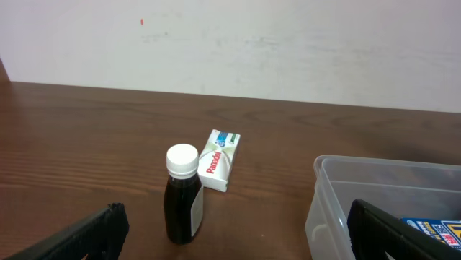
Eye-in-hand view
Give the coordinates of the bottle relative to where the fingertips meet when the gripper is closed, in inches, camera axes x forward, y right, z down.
[5.0, -1.8, 1.2]
